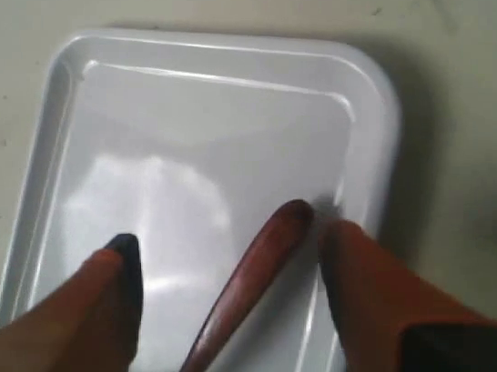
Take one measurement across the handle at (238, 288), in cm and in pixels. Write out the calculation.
True span ≈ 1.3 cm
Edge pixels: (228, 281), (257, 302)
Span in pixels = √((257 - 228)² + (302 - 281)²) = 36 px
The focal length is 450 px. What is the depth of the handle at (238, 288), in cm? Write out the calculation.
Distance = focal length · true span / span in pixels = 450 · 1.3 / 36 = 16.2 cm
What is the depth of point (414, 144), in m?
0.15
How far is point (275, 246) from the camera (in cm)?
15.5
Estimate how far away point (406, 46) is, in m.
0.15
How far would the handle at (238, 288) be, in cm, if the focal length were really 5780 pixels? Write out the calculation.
Distance = focal length · true span / span in pixels = 5780 · 1.3 / 36 = 208.7 cm
